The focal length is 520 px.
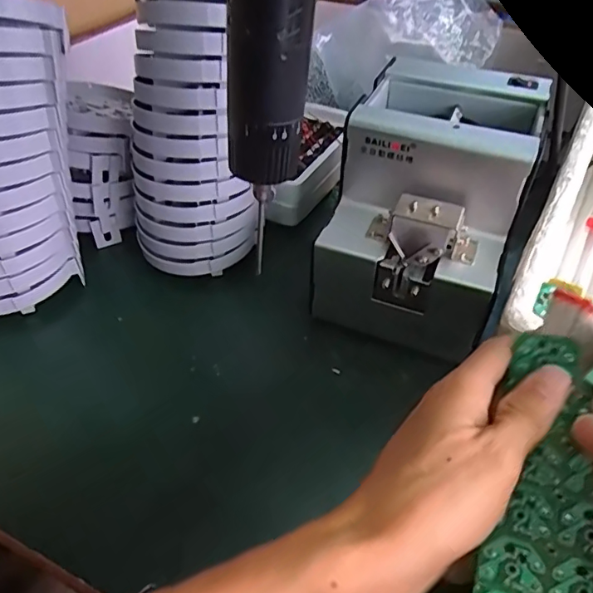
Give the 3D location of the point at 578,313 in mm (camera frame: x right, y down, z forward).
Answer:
(137, 8, 252)

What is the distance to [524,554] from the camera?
23.7 centimetres

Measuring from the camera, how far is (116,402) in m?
0.471

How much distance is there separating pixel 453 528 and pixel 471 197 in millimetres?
233

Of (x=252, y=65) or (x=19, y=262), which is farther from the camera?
(x=19, y=262)

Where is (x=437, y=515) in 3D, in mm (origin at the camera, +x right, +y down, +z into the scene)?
(53, 83, 196)

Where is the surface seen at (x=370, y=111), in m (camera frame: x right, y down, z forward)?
(0.051, -0.127, 0.356)

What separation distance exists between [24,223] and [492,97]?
1.152 ft

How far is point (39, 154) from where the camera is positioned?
0.342 metres

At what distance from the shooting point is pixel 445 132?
0.333 meters

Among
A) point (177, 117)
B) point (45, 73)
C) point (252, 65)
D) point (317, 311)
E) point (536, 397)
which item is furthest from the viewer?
point (317, 311)

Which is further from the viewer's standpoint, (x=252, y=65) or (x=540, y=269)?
(x=540, y=269)

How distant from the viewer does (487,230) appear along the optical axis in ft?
1.179

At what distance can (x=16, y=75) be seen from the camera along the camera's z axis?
308 millimetres

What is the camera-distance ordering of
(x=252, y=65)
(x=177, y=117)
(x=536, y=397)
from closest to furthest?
(x=252, y=65) → (x=536, y=397) → (x=177, y=117)

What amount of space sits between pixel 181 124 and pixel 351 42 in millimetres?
235

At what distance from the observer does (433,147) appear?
0.340m

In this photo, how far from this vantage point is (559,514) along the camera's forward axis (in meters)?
0.236

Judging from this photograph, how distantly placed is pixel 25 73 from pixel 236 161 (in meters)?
0.170

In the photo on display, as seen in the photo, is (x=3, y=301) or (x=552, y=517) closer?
(x=552, y=517)

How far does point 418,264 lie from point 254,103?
170 millimetres

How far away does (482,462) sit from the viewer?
206 millimetres

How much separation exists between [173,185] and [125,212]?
0.093 meters
